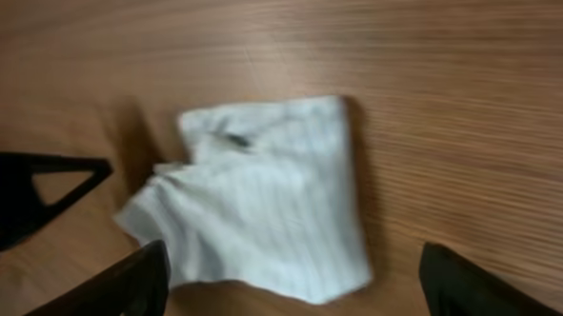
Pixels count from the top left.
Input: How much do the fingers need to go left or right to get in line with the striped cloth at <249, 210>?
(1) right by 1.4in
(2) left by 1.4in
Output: (2) left by 1.4in
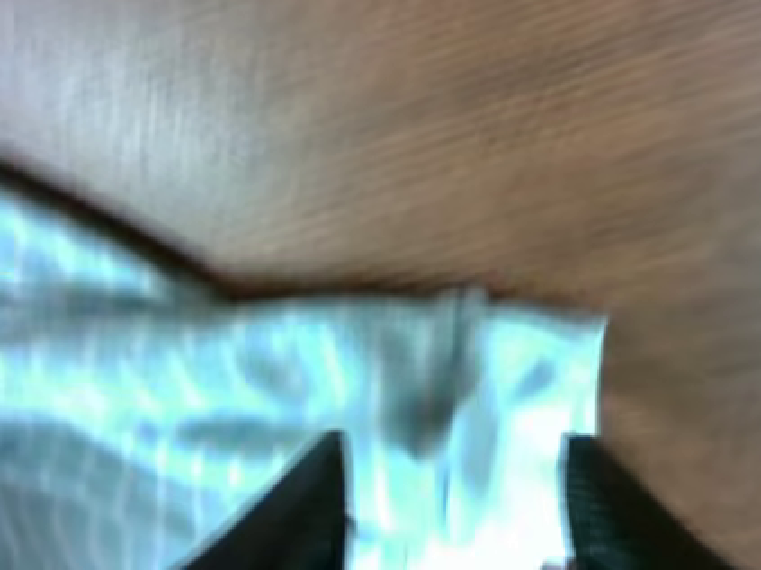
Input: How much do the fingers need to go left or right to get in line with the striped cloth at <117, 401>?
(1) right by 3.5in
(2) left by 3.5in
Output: (2) left by 3.5in
